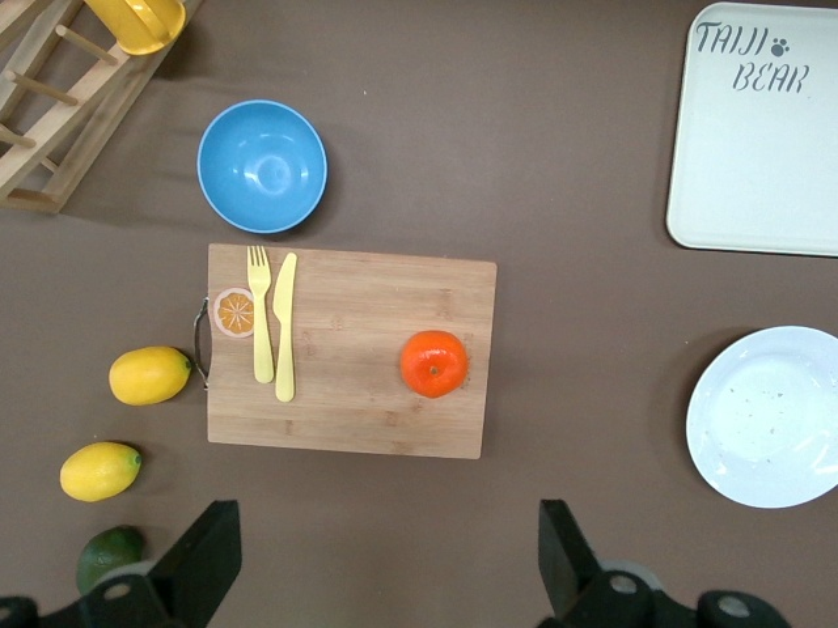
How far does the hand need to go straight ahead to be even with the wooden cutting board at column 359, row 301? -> Approx. 42.4 cm.
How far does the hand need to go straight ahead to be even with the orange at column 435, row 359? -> Approx. 37.1 cm.
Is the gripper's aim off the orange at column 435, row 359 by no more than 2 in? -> yes
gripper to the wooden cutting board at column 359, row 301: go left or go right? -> Looks like left.
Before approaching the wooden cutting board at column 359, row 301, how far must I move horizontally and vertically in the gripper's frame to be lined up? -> The gripper should go 6.4 cm left and 4.6 cm up.
